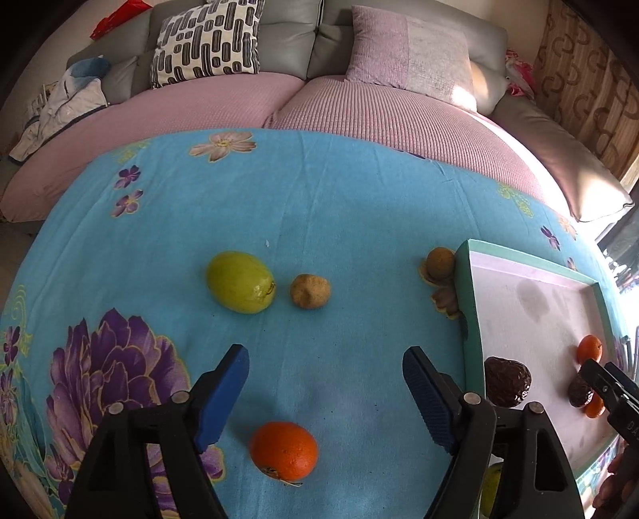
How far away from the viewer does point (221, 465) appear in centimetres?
10.4

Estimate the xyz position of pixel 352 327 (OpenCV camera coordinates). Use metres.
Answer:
(0.019, 0.031, 0.160)

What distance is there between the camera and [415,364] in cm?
9.5

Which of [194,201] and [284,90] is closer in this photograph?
[194,201]

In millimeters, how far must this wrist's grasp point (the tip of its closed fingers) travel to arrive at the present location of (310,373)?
24

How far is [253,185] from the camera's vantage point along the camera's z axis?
221mm

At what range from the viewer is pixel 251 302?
14.2cm

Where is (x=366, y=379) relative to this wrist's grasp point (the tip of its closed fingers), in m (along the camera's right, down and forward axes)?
(0.027, 0.026, 0.012)

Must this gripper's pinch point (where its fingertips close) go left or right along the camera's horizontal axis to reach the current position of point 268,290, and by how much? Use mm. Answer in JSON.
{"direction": "left", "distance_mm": 34}

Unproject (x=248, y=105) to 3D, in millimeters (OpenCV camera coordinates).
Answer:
(-150, -348, 377)

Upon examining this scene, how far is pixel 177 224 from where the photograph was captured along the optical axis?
0.188 meters

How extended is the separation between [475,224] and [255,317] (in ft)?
0.799

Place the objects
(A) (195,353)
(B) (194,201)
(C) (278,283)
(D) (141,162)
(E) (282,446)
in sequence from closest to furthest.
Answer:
(E) (282,446)
(A) (195,353)
(C) (278,283)
(B) (194,201)
(D) (141,162)

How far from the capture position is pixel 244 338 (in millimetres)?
148

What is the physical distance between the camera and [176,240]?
180 mm

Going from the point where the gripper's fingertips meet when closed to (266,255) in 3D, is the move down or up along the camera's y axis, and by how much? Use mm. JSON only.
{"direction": "up", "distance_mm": 55}

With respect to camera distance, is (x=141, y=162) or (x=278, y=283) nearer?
(x=278, y=283)

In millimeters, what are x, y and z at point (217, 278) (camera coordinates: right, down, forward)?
(-66, -2, 141)

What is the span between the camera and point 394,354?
15.2 cm

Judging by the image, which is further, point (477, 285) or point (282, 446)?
point (477, 285)

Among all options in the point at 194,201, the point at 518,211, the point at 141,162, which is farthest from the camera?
the point at 518,211

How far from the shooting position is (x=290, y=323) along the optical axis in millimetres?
157

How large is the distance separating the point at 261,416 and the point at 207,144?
1.023 feet

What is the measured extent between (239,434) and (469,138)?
0.560 m

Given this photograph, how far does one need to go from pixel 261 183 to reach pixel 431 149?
28.4 cm

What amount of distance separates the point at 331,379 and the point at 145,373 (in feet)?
0.409

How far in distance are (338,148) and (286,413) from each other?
282 millimetres
